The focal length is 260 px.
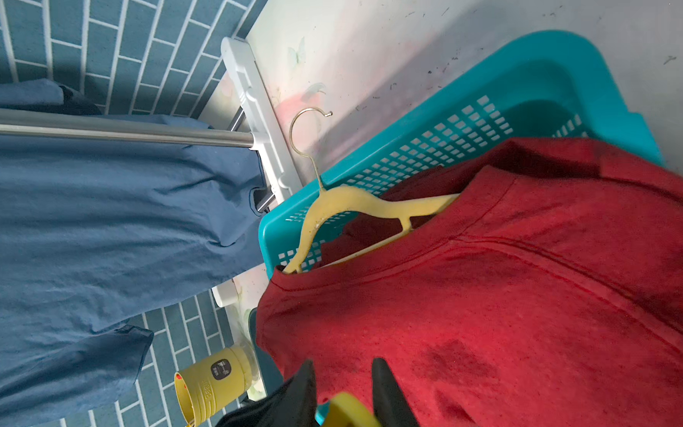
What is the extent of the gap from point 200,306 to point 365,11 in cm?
75.2

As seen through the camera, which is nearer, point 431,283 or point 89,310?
point 431,283

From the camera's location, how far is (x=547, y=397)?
0.503 feet

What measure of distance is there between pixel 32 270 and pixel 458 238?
0.612m

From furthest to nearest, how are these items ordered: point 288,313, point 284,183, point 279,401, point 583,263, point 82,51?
point 82,51 → point 284,183 → point 288,313 → point 583,263 → point 279,401

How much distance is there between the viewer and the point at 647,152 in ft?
0.400

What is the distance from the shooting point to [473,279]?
16.9 centimetres

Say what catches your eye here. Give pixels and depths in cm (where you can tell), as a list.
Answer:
- dark red t-shirt (525,301): 15.2 cm
- pale yellow hanger (349,205)

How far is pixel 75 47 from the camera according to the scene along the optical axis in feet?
1.391

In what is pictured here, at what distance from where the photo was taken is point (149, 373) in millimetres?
611

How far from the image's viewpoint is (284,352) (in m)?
0.322

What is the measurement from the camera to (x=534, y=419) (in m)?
0.160

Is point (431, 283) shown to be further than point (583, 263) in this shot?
Yes

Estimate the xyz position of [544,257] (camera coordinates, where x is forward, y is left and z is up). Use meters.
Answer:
(0.146, -0.113, -0.023)

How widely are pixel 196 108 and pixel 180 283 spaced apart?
39.8 centimetres

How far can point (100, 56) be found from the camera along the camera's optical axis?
0.450 metres

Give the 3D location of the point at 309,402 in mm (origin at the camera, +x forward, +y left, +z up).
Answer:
(73, 9, -51)

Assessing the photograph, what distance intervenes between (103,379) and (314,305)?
48.6 centimetres
